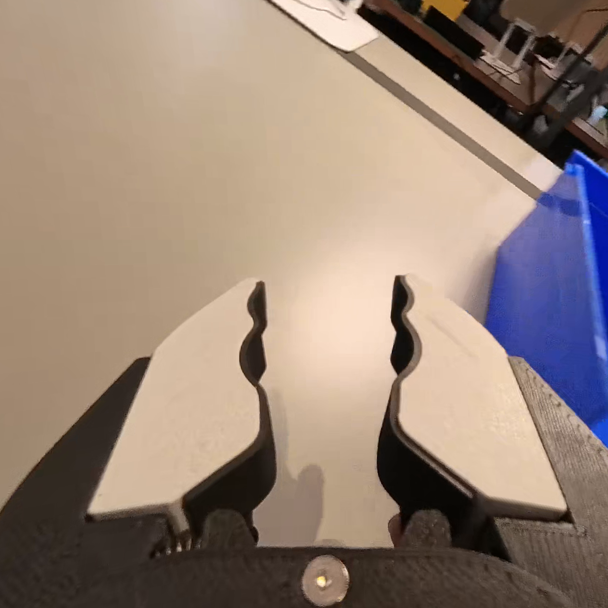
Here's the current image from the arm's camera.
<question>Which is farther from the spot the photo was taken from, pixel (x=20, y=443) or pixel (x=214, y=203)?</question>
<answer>pixel (x=214, y=203)</answer>
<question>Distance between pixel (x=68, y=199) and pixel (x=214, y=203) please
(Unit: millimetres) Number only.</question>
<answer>79</answer>
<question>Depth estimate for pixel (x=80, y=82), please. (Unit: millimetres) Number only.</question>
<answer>276</answer>
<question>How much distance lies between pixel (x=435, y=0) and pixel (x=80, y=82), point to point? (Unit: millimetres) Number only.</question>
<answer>1811</answer>
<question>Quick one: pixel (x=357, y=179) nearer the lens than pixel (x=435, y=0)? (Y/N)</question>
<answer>Y</answer>
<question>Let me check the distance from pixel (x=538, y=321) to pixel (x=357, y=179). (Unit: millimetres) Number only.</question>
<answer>198</answer>
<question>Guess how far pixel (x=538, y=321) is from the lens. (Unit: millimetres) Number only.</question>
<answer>219</answer>
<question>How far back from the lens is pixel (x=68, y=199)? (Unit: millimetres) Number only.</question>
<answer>221</answer>
